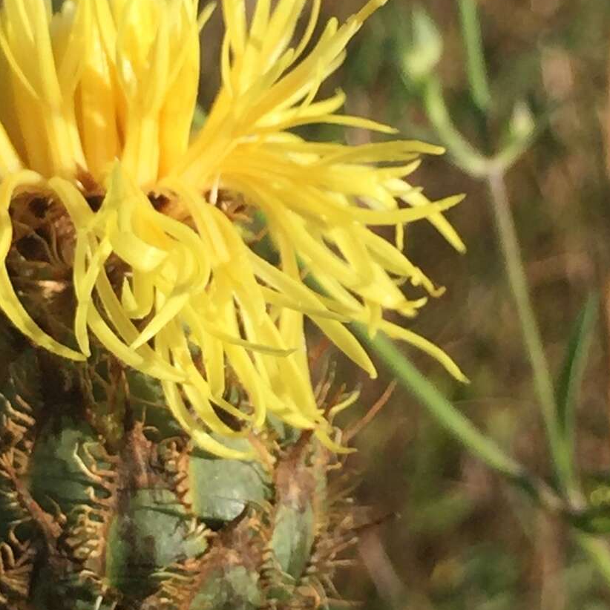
* **true length of the green stem at [529, 332]:** 0.02m.
